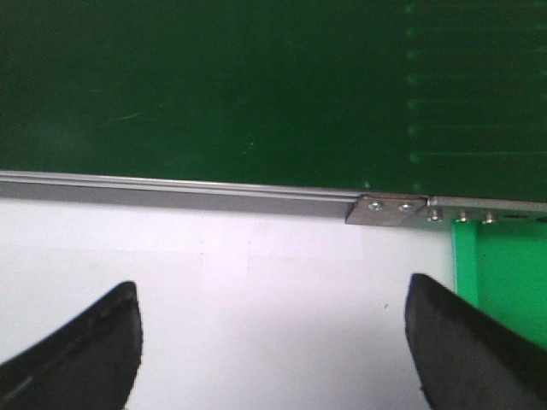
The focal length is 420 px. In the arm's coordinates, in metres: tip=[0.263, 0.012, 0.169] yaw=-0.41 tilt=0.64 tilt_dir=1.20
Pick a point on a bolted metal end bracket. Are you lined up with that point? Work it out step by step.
Bolted metal end bracket: pixel (382, 209)
Spot straight below the gripper: (288, 314)
Offset right in the picture ~ 0.056 m
Offset up in the picture ~ 0.056 m
Picture right, in the arm's axes = (cos(yaw), sin(yaw)) = (cos(-0.41), sin(-0.41)) = (0.917, -0.399)
Picture up, in the arm's axes = (-sin(yaw), cos(yaw)) = (0.399, 0.917)
Move = offset right * picture right + offset up * picture up = 0.056 * (0.917, -0.399) + 0.056 * (0.399, 0.917) = (0.074, 0.029) m
Goal = tip + move = (0.263, 0.012) + (0.074, 0.029) = (0.337, 0.041) m
Length of the move = sqrt(0.074**2 + 0.029**2) = 0.079 m
Lined up (within 0.02 m)? 0.079 >= 0.02, so no
